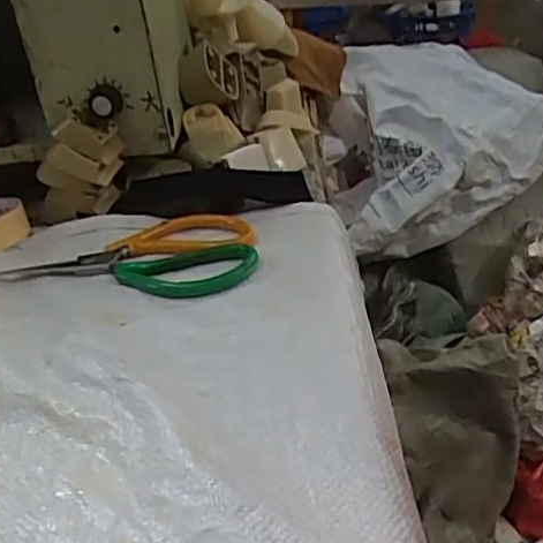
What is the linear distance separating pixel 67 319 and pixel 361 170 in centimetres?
103.3

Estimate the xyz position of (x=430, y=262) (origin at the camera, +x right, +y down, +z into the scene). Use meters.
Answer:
(0.297, -0.017, 1.320)

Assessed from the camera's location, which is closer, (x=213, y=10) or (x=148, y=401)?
(x=148, y=401)

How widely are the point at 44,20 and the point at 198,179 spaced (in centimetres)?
16.8

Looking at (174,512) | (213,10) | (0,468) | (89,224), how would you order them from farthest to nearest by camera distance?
(213,10)
(89,224)
(0,468)
(174,512)

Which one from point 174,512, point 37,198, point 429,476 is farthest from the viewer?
point 429,476

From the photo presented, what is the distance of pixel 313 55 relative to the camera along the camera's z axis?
2.707 feet

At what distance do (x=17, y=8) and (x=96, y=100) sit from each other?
0.291 ft

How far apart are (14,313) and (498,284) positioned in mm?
1023

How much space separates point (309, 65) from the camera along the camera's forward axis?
0.833m

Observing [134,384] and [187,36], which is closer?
[134,384]

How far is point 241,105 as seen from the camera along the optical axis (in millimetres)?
685

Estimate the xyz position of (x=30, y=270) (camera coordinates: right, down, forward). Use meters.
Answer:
(-0.176, -0.001, 0.525)

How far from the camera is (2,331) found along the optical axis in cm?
45.7

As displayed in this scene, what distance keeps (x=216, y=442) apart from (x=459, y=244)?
3.446ft

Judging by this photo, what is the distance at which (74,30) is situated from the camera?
568 millimetres

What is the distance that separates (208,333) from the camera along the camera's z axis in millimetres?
445

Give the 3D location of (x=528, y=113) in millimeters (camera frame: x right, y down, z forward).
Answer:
(475, -292, 1302)

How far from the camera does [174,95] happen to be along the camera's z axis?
830 millimetres

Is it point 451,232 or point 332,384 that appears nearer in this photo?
point 332,384

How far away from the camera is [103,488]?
1.142 feet

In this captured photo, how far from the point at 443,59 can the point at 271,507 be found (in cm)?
123.8

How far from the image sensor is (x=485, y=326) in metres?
1.249
